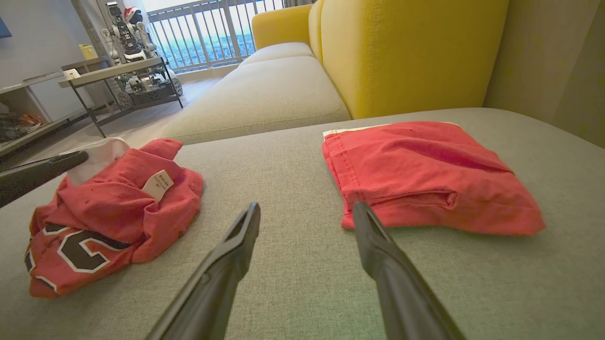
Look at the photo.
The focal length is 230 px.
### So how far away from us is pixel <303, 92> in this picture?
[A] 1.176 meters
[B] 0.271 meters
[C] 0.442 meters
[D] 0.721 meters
D

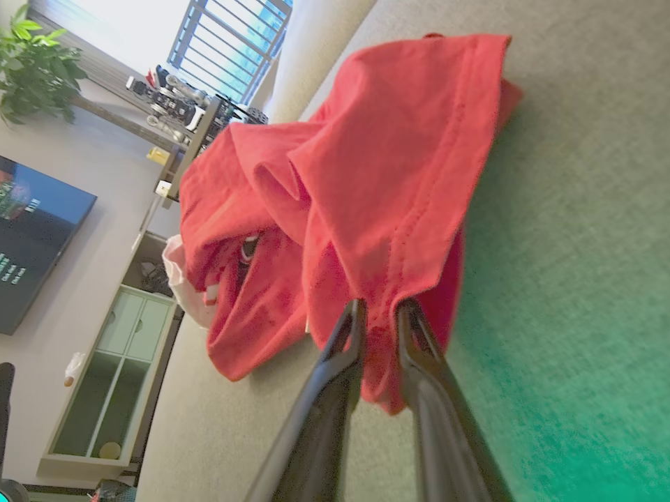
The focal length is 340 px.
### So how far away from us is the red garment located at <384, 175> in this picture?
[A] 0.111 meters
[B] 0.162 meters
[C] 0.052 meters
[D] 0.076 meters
A

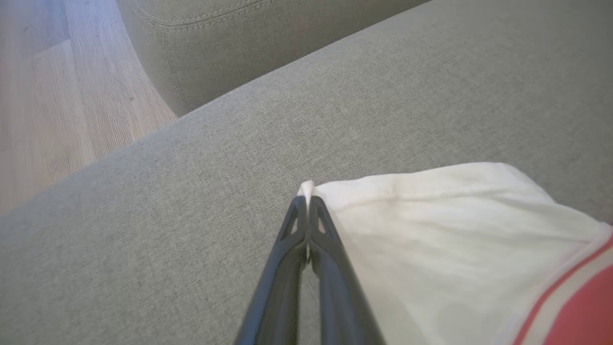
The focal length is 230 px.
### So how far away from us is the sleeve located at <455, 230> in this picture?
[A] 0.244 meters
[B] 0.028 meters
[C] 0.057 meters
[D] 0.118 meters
D

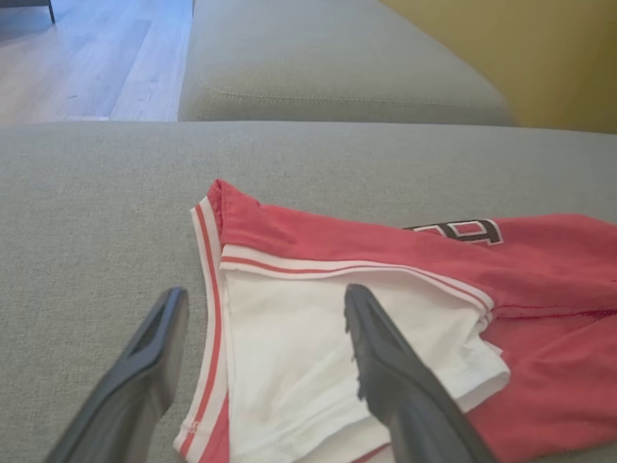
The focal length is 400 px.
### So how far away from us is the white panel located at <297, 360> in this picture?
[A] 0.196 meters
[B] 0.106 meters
A

